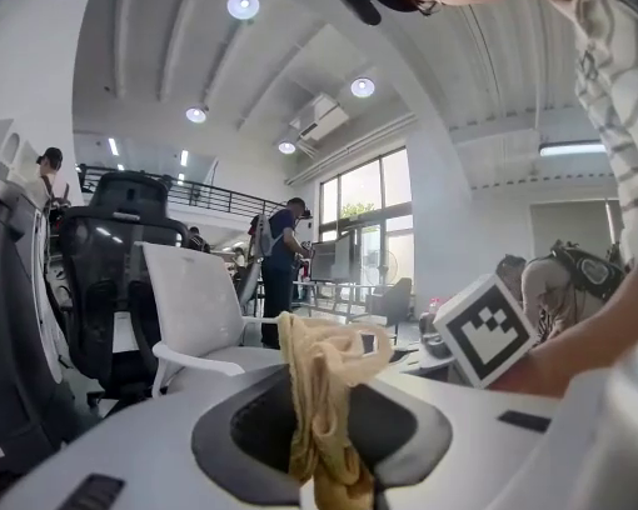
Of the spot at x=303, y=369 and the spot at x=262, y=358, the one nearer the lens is the spot at x=303, y=369.
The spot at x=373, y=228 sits 5.09 metres from the camera.
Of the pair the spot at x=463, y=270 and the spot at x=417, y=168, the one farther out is the spot at x=417, y=168.
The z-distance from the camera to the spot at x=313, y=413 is 0.07 metres.
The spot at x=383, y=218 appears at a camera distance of 4.87 metres.
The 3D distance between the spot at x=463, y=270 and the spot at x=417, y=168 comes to 2.44 metres.
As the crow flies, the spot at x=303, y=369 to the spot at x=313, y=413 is 0.02 metres.
